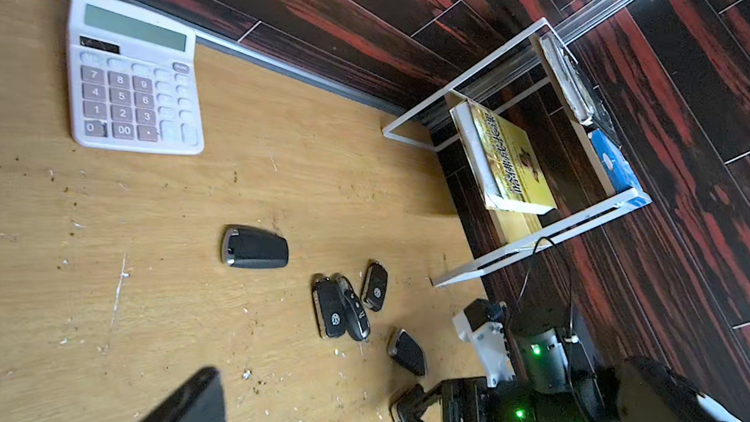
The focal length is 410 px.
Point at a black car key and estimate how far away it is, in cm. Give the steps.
Location: (376, 275)
Opposite edges: (371, 310), (378, 262)
Size in the image = sqrt((378 - 371)^2 + (310 - 262)^2) = 49 px
Actual size ≈ 6.5 cm
Distance from the camera = focal length * actual size / size in the image = 410 * 6.5 / 49 = 54.4 cm
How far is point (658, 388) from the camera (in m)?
0.083
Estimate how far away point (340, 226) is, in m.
0.609
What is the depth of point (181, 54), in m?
0.481
